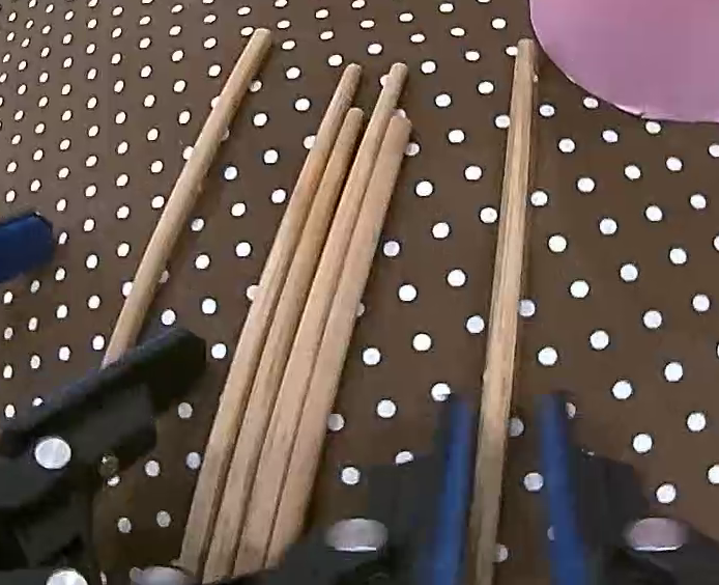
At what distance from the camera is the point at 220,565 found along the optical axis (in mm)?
123

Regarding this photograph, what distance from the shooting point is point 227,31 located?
0.182 m

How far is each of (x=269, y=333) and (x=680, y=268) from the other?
9.0 centimetres

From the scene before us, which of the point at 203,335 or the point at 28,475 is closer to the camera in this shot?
the point at 28,475

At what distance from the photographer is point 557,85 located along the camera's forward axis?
5.79 inches

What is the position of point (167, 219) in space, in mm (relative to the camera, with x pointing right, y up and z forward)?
(-50, 18, 158)

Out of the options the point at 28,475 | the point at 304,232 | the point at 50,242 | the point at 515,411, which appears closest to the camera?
the point at 28,475

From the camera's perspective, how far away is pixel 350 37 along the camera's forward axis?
0.552 ft

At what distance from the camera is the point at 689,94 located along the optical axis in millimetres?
126

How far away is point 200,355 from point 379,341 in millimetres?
39

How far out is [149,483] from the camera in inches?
5.38

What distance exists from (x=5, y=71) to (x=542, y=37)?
0.644ft

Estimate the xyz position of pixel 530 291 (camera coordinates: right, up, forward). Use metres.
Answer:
(0.036, 0.000, 0.130)

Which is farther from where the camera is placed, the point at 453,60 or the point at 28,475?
the point at 453,60

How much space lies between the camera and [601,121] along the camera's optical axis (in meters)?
0.140

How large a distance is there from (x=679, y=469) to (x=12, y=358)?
0.167 metres

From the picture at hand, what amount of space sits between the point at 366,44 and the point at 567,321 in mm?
94

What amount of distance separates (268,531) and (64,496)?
0.044 m

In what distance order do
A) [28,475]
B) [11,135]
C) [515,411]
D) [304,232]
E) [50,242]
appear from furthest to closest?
1. [11,135]
2. [50,242]
3. [304,232]
4. [515,411]
5. [28,475]

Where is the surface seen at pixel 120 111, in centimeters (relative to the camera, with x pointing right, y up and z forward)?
(-7.6, 5.3, 18.2)

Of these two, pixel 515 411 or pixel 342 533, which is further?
pixel 515 411

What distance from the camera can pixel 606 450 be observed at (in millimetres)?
115

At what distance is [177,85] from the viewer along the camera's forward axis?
0.179 m
